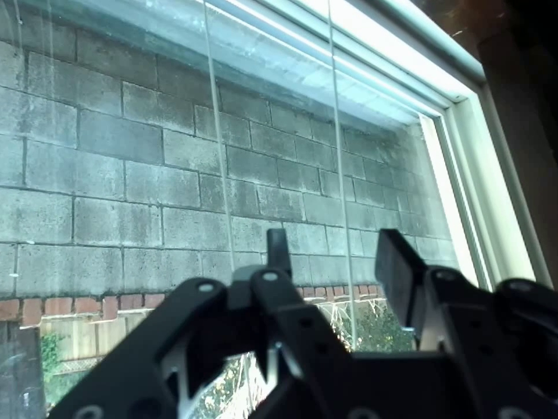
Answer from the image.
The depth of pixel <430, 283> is 12.6 cm.
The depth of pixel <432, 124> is 76.3 cm.
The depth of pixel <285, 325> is 9.6 cm.
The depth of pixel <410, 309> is 14.0 cm.
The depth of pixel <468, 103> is 75.1 cm.
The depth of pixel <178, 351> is 9.5 cm.
